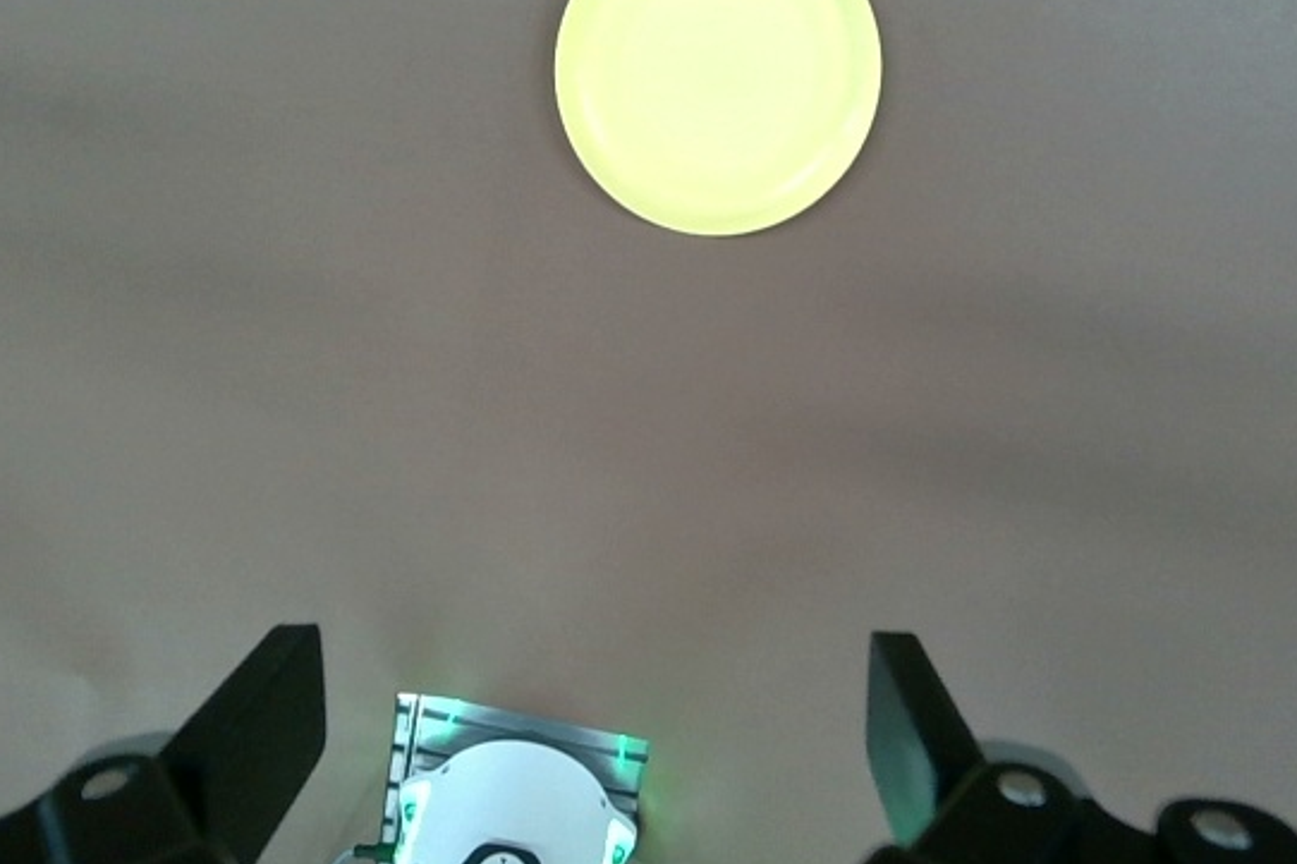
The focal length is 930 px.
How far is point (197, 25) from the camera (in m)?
0.55
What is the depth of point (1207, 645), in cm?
64.8
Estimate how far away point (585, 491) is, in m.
0.63
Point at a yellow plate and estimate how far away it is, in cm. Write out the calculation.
Position in the image: (719, 68)
Endpoints: (553, 69), (881, 69)
Apparent span = 881 - 553 = 328 px
Actual span ≈ 19.0 cm
Distance from the camera = focal length × actual span / apparent span = 930 × 19.0 / 328 = 53.9 cm
